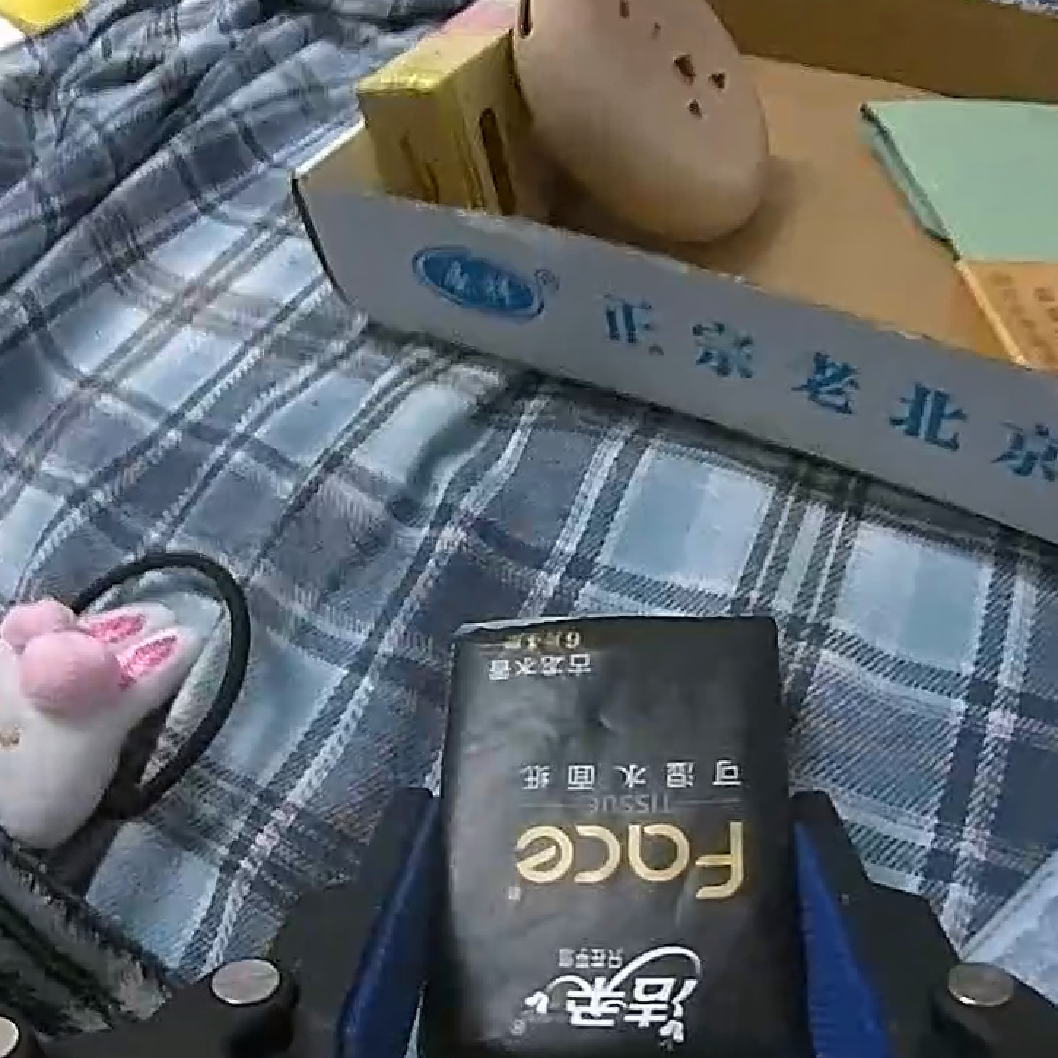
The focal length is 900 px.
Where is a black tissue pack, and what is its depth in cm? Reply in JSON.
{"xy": [615, 921], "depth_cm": 10.3}
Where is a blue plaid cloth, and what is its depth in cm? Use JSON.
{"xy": [31, 329], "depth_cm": 21.0}
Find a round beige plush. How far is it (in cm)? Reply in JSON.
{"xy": [639, 91], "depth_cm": 17.8}
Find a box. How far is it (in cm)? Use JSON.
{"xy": [833, 334], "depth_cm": 13.6}
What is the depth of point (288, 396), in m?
0.195
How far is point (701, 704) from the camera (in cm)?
11.9
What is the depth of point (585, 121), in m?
0.171
